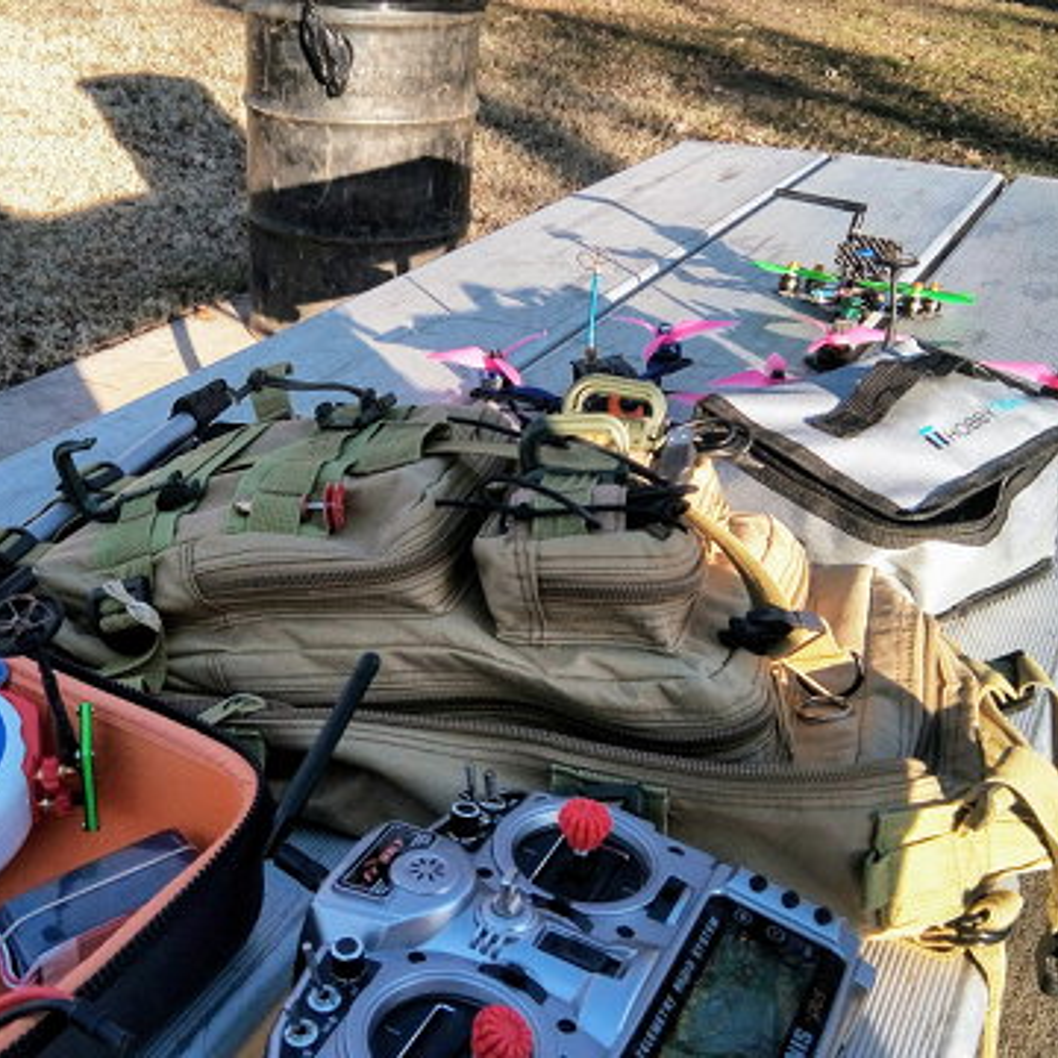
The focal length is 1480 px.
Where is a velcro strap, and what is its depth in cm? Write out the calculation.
Location: (883, 392)
Edges: (818, 430), (953, 354)
Span in the image = sqrt((953 - 818)^2 + (430 - 354)^2) = 155 px
Real span ≈ 10.0 cm
Depth = focal length * real span / span in the image = 1480 * 10.0 / 155 = 95.5 cm
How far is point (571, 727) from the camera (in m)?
0.71
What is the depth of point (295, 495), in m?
0.77
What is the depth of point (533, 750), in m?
0.69
